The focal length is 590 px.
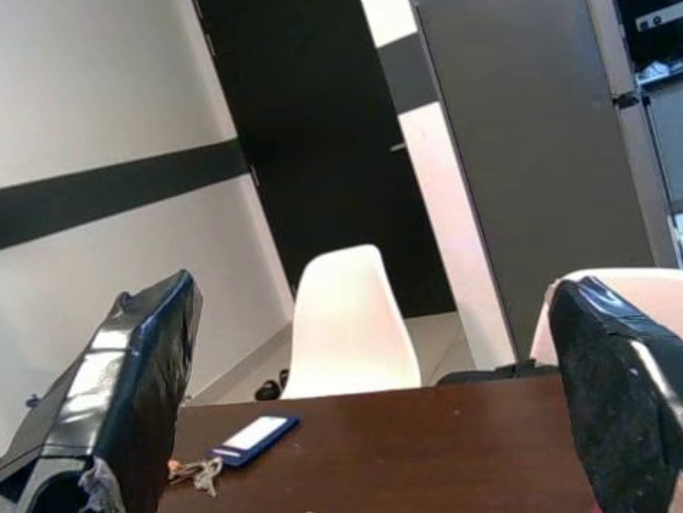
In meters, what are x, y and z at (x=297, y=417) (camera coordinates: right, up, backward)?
(-0.055, -0.196, -0.726)

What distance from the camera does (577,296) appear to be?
97 mm

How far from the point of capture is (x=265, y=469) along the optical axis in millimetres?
642

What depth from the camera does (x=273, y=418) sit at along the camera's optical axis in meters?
0.74

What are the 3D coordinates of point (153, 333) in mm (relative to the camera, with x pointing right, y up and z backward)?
(-27, -11, -83)

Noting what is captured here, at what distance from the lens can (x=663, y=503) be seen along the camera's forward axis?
74mm

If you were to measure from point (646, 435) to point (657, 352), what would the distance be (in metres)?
0.01

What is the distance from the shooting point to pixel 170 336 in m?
0.09

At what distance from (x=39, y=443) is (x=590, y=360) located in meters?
0.08

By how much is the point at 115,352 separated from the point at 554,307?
7.4cm

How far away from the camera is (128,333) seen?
0.08 meters

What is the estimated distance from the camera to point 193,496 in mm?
633

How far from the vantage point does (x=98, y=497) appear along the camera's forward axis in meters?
0.07

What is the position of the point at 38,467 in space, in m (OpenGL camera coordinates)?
(-0.034, -0.024, -0.065)

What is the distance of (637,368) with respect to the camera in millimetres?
80
